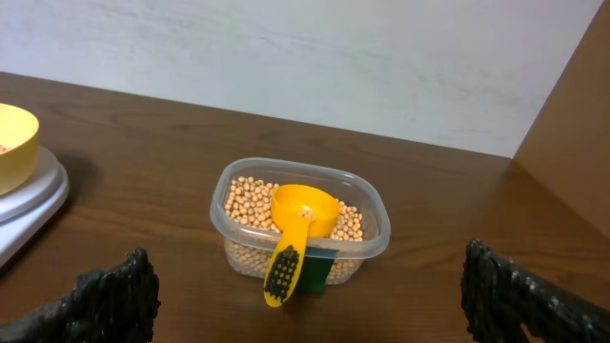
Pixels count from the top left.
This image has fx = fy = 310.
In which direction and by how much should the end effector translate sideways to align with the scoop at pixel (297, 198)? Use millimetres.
left 6
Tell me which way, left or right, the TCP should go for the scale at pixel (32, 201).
left
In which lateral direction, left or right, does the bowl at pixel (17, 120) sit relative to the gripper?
left
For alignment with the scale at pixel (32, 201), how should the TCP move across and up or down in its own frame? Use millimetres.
left 237, then down 65
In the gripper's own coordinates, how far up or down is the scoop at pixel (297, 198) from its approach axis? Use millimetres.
down 85
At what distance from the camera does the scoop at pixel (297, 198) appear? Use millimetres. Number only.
312
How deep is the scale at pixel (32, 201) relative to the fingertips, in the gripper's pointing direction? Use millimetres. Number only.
159
